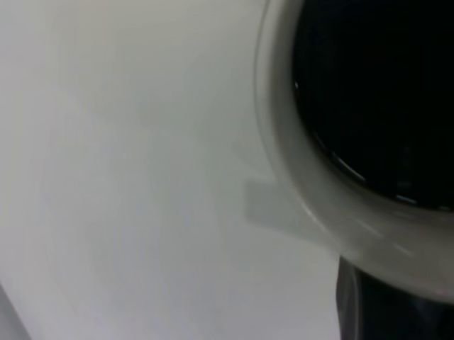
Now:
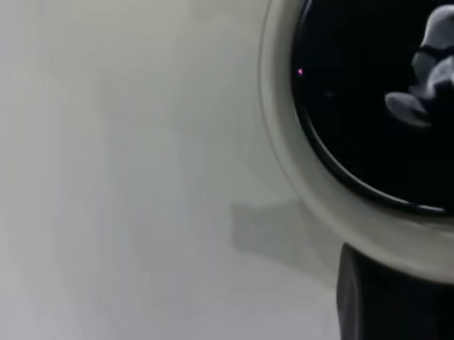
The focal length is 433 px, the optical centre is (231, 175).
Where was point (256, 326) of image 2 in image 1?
out of view
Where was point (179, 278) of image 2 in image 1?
out of view
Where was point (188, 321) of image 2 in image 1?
out of view
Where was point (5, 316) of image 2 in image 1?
out of view
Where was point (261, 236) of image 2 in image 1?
out of view
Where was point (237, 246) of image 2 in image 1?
out of view
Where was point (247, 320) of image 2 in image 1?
out of view
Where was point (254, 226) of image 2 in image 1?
out of view
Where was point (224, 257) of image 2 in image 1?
out of view
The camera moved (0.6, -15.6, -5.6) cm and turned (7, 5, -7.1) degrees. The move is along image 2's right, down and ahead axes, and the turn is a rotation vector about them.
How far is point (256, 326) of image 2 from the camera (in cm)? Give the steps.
Same point in image 1: out of view, so can't triangulate
Depth by eye ≈ 22.1 cm
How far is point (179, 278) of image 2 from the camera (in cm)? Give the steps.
Same point in image 1: out of view, so can't triangulate
Depth by eye ≈ 22.6 cm
